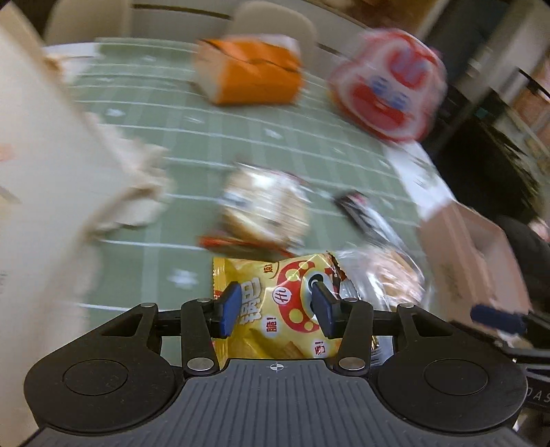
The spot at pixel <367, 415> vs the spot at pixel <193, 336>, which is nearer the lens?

spot at pixel <367, 415>

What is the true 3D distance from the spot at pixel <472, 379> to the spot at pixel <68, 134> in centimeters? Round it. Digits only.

22

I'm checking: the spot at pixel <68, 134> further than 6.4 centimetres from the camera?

yes

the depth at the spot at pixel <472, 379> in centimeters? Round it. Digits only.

4

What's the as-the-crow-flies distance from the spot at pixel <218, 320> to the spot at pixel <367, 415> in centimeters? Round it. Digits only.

6

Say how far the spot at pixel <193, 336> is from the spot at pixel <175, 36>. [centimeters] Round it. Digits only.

124

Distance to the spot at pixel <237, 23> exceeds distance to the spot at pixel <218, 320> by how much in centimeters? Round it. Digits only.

65

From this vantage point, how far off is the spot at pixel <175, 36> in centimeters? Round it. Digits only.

84

